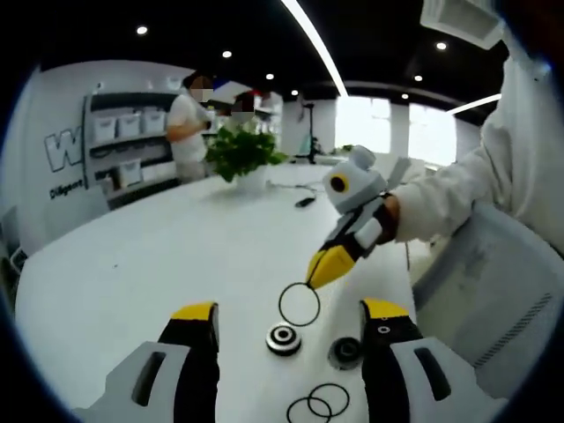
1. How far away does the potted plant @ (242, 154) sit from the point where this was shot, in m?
Approx. 0.72 m
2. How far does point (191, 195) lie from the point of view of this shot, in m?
Approx. 0.85 m
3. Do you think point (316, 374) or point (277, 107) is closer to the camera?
Point (316, 374)
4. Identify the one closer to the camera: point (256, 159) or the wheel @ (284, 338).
The wheel @ (284, 338)
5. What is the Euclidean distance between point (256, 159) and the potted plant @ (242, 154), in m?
Approx. 0.06 m
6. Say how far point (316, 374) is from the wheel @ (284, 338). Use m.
Approx. 0.06 m
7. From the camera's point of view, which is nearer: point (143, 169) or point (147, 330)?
Point (147, 330)
